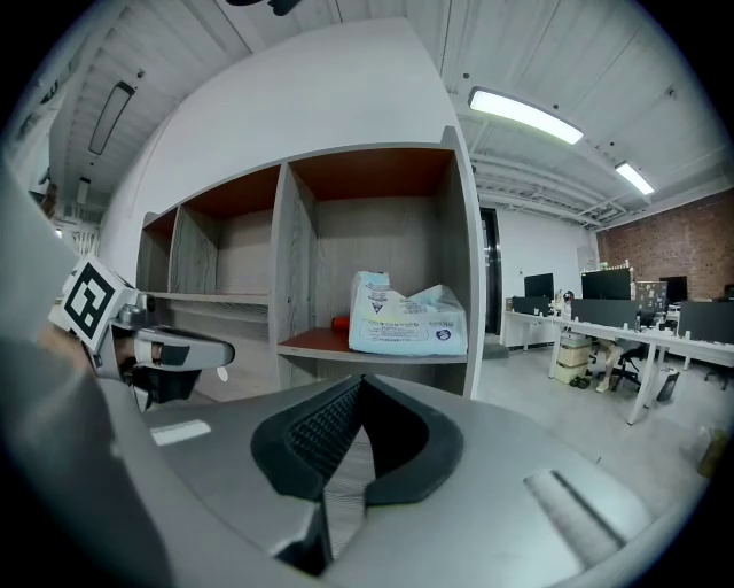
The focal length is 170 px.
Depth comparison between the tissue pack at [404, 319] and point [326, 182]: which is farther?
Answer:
point [326, 182]
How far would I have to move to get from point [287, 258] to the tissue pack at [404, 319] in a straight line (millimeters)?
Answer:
182 mm
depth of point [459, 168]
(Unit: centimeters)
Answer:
18.0 cm
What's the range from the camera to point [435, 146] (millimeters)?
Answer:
183 mm
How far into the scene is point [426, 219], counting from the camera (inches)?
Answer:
12.2 in
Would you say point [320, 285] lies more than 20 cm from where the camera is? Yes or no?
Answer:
yes
